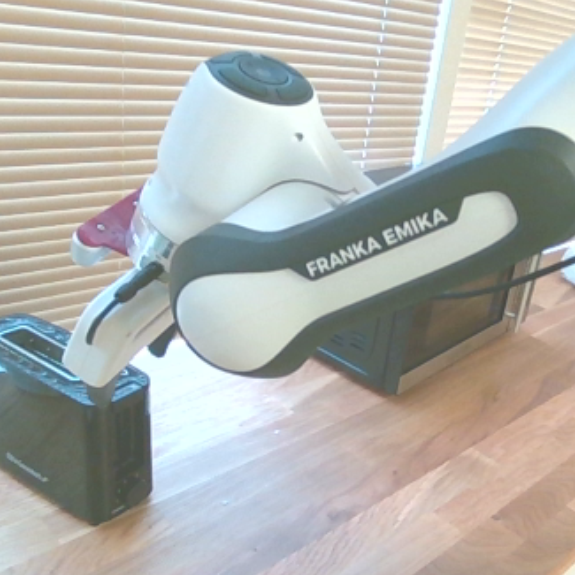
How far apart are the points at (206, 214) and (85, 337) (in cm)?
12.7
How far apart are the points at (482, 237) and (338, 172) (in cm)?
15.5
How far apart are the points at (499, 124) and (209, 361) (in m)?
0.214
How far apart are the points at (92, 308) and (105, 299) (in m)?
0.010
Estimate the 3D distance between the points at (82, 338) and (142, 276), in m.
0.062
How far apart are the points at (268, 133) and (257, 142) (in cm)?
0.9
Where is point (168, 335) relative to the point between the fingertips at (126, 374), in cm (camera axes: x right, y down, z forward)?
3.8, -3.7, 0.7
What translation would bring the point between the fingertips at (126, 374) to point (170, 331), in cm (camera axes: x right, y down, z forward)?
4.1, -4.0, 0.3
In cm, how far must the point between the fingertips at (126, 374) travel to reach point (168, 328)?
5.9
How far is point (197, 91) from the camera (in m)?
0.441
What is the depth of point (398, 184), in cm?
35.6
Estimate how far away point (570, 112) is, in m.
0.328
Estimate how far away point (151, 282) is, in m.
0.531
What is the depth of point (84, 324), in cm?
50.4
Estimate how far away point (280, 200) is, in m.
0.444
